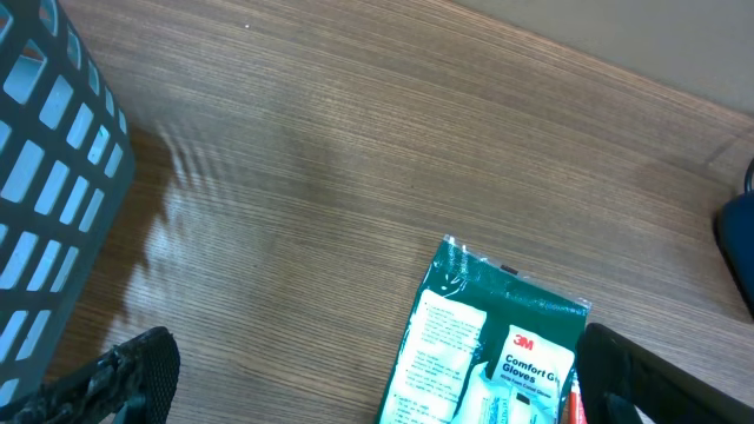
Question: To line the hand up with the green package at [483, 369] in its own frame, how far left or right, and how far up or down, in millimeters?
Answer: 78 millimeters to the right, then 155 millimeters down

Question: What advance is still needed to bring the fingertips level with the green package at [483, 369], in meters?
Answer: 0.131 meters

